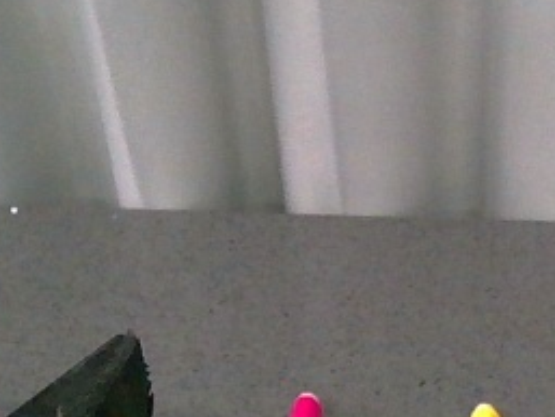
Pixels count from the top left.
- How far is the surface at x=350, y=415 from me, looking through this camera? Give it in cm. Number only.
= 48.0
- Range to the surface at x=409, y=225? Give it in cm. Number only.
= 63.8
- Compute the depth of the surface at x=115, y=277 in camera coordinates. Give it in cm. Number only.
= 61.5
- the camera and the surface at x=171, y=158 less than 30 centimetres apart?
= No
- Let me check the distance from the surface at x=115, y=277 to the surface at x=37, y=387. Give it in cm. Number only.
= 10.7
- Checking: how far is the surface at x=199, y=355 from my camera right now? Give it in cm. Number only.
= 53.8
